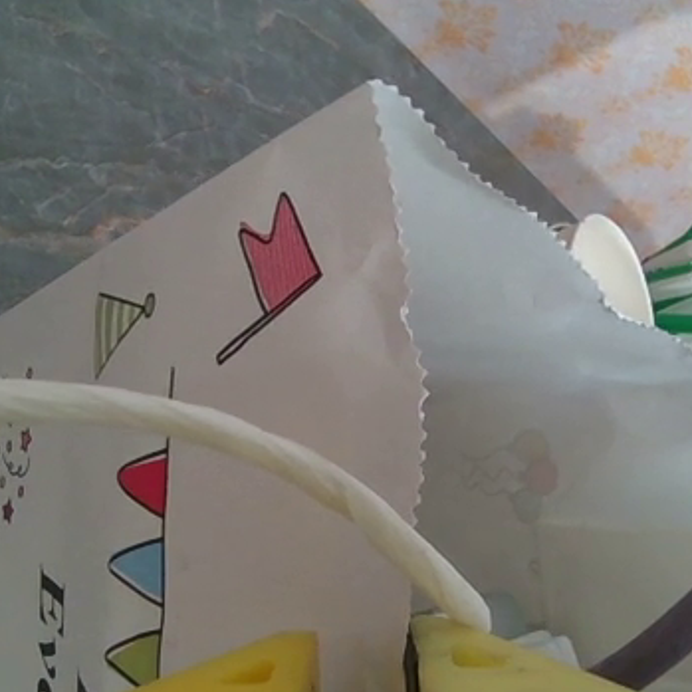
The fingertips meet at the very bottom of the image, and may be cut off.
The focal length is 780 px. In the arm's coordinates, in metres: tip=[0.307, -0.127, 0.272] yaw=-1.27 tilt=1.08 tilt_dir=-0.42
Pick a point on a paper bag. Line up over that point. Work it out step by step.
Paper bag: at (42, 568)
Spot straight below the gripper: (353, 658)
Offset right in the image ~ 0.004 m
Offset up in the image ~ 0.013 m
Image right, in the arm's axes = (cos(yaw), sin(yaw)) = (cos(-1.27), sin(-1.27)) = (0.296, -0.955)
Image up, in the arm's axes = (-sin(yaw), cos(yaw)) = (0.955, 0.296)
Move = offset right * image right + offset up * image up = 0.004 * (0.296, -0.955) + 0.013 * (0.955, 0.296) = (0.014, 0.000) m
New position = tip + move = (0.307, -0.127) + (0.014, 0.000) = (0.321, -0.127) m
Distance to move = sqrt(0.014**2 + 0.000**2) = 0.014 m
Lined up before the move (within 0.02 m)? 0.014 < 0.02, so yes
